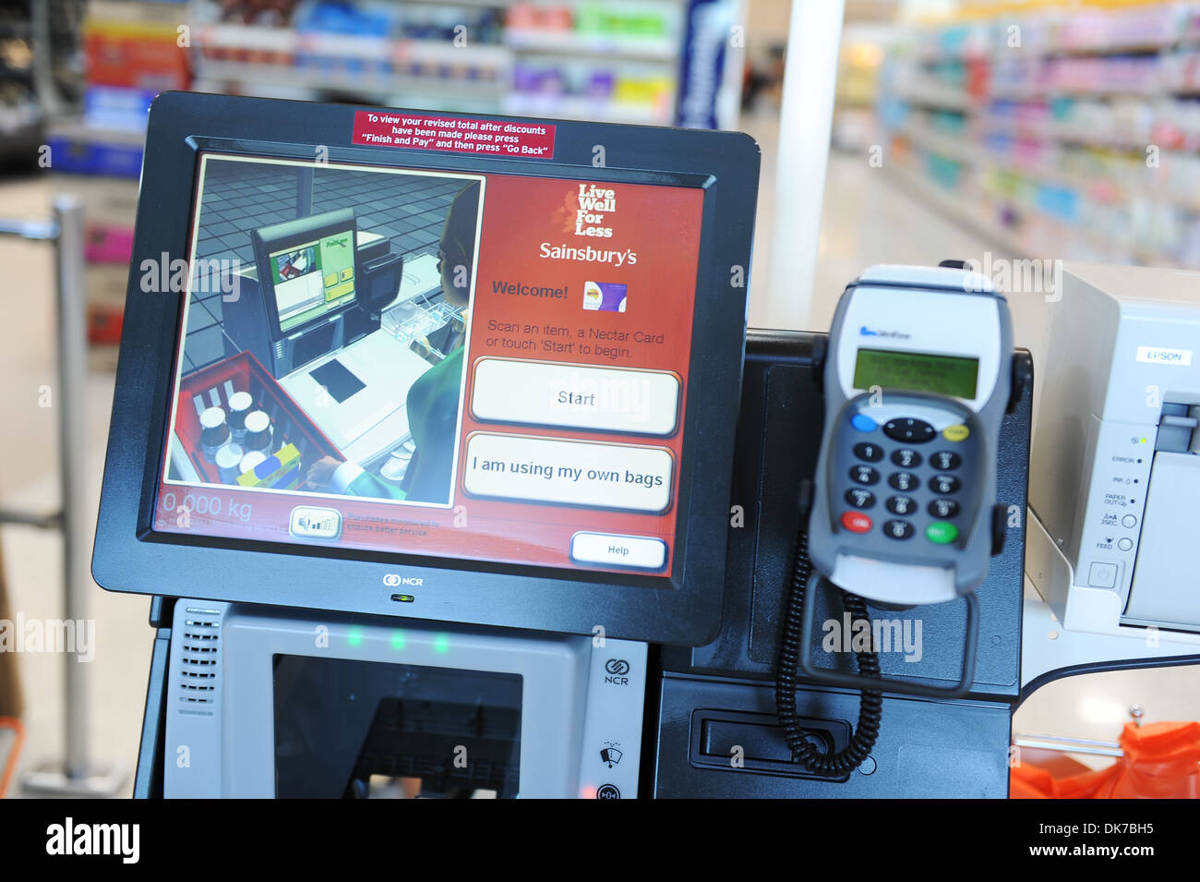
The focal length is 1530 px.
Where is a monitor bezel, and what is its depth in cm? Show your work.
Location: (433, 577)
Endpoints: (116, 385), (736, 395)
Apparent size = √((736 - 116)² + (395 - 385)²) = 620 px
True size ≈ 36.4 cm
Distance from the camera = focal length × true size / apparent size = 1530 × 36.4 / 620 = 89.8 cm
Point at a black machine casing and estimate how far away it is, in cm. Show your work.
Location: (752, 620)
Endpoints: (147, 716), (1016, 608)
Apparent size = √((1016 - 147)² + (716 - 608)²) = 876 px
True size ≈ 54.7 cm
Distance from the camera = focal length × true size / apparent size = 1530 × 54.7 / 876 = 95.5 cm
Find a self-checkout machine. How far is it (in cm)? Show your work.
Location: (570, 504)
Endpoints: (109, 468), (1016, 540)
Apparent size = √((1016 - 109)² + (540 - 468)²) = 910 px
True size ≈ 53.9 cm
Distance from the camera = focal length × true size / apparent size = 1530 × 53.9 / 910 = 90.6 cm
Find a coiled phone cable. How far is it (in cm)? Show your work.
Location: (790, 678)
Endpoints: (802, 527), (838, 774)
Apparent size = √((838 - 802)² + (774 - 527)²) = 250 px
True size ≈ 14.9 cm
Distance from the camera = focal length × true size / apparent size = 1530 × 14.9 / 250 = 91.2 cm
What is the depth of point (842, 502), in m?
0.843
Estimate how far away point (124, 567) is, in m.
0.900
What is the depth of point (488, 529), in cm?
90.1
